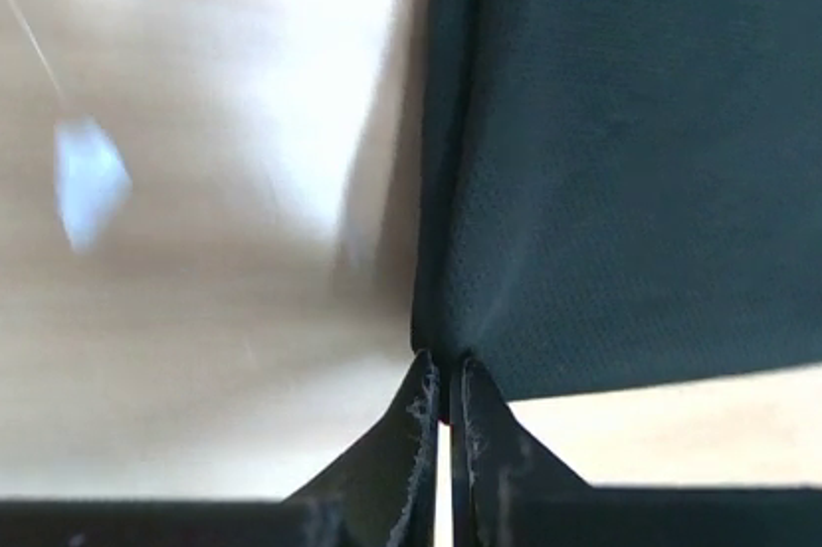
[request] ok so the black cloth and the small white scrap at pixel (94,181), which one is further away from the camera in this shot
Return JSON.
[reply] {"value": "black cloth"}
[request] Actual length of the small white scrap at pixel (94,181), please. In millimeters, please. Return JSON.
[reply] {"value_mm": 18}
